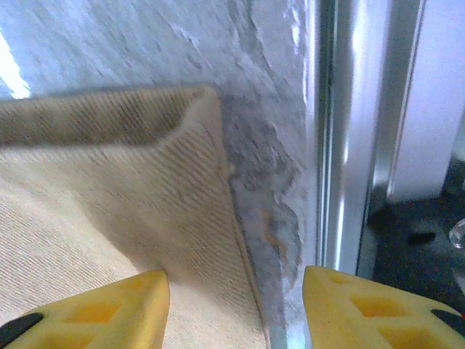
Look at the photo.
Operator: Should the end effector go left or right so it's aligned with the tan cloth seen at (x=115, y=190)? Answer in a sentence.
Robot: For alignment with the tan cloth seen at (x=115, y=190), the direction of travel is left.
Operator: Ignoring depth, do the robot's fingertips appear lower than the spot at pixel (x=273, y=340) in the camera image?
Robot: No.
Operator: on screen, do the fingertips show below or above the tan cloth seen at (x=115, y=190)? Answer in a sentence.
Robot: The fingertips appear below the tan cloth seen at (x=115, y=190) in the image.
